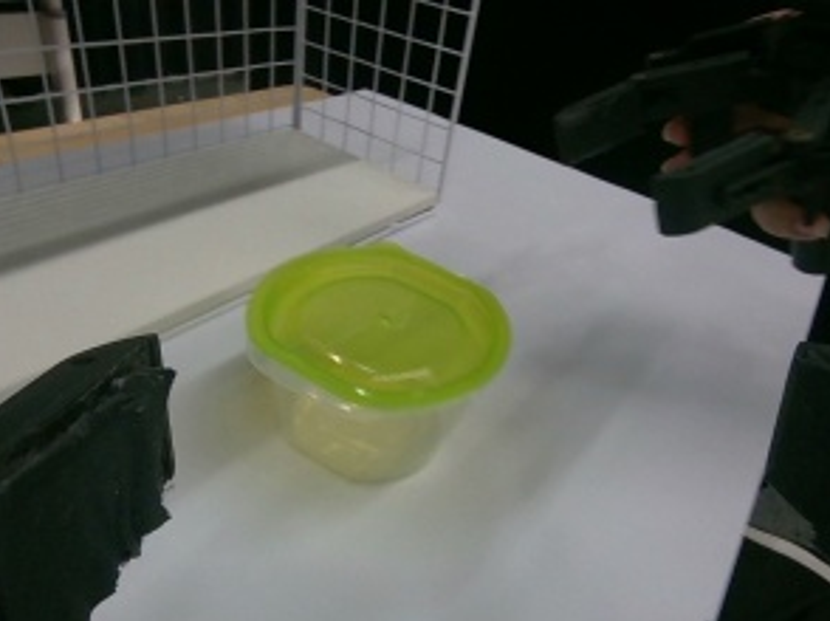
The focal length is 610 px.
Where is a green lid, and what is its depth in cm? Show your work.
Pixel: (374, 323)
Edges: (261, 282), (496, 370)
Size in the image = √((496 - 261)² + (370 - 282)²) = 251 px
True size ≈ 10.2 cm
Depth = focal length × true size / size in the image = 610 × 10.2 / 251 = 24.8 cm
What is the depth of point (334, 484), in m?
0.253
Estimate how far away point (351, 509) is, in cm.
24.4
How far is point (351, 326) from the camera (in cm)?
24.9
